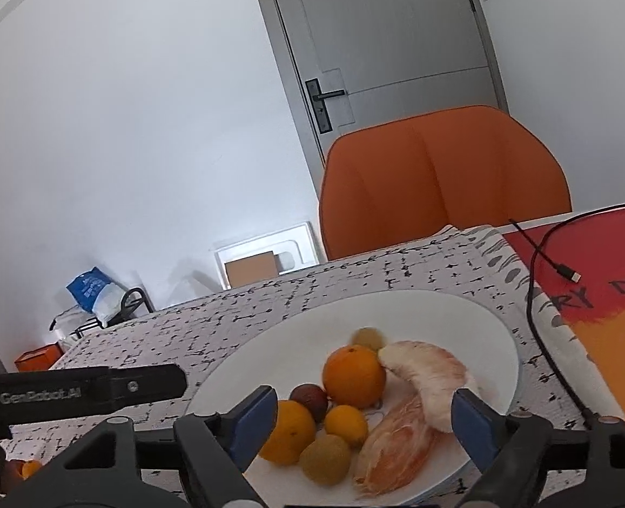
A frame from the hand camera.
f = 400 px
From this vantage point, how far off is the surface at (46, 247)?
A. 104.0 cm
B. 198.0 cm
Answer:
B
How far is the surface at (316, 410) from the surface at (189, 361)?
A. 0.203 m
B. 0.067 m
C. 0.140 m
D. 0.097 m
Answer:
A
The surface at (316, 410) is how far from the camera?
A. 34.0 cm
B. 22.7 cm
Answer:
B
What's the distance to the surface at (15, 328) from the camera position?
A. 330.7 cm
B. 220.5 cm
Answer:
B
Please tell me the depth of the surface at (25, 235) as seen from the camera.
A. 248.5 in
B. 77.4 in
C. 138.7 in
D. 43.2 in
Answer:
B
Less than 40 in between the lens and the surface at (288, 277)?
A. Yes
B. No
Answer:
A
